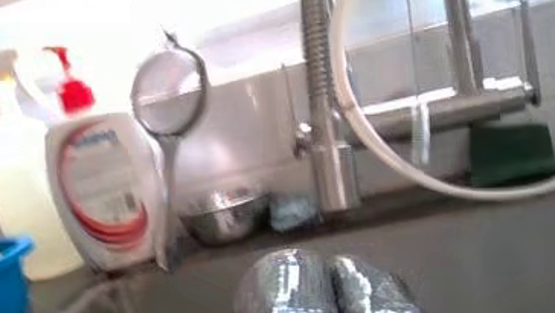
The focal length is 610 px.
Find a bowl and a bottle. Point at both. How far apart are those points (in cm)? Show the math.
Bowl: at (221, 219), depth ≈ 51.8 cm
Bottle: at (8, 144), depth ≈ 53.9 cm
Offset in the image plane ≈ 20.4 cm
Depth offset = 53.9 - 51.8 = 2.1 cm
Straight-line distance = sqrt(offset in the image plane^2 + depth offset^2) = sqrt(20.4^2 + 2.1^2) = 20.5 cm
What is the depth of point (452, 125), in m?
0.477
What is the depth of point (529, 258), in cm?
48.0
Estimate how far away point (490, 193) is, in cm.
45.1
